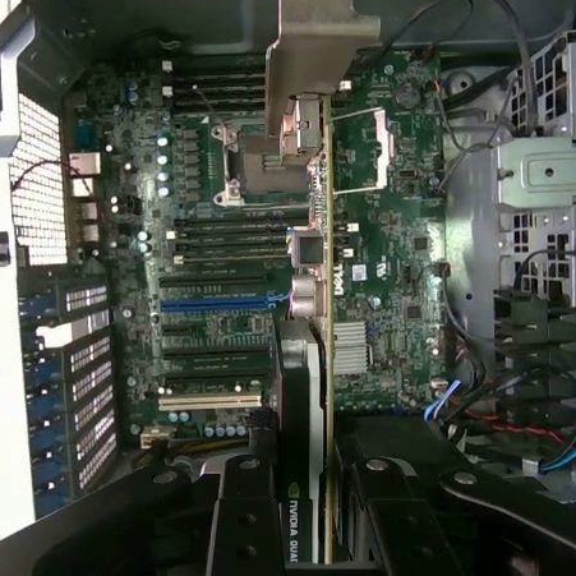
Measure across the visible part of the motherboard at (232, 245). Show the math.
Physical size ~ 30.1 cm
Edges: (85, 252), (443, 236)
Apparent size = sqrt((443 - 85)**2 + (252 - 236)**2) = 358 px
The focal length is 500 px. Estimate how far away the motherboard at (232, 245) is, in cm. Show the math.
Depth = focal length * physical size / apparent size = 500 * 30.1 / 358 = 42.0 cm
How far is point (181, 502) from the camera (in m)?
0.097
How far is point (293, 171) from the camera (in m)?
0.421
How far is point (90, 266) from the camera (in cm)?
41.2
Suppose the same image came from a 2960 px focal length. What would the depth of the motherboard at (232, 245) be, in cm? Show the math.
Depth = focal length * physical size / apparent size = 2960 * 30.1 / 358 = 248.9 cm
